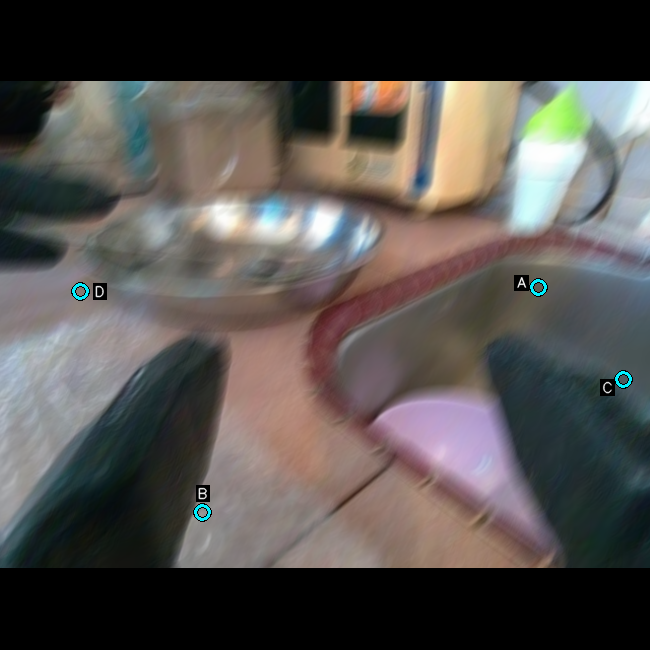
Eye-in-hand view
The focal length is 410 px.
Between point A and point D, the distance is 14 inches.
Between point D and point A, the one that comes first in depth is point D.
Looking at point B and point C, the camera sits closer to point B.
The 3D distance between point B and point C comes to 15 inches.
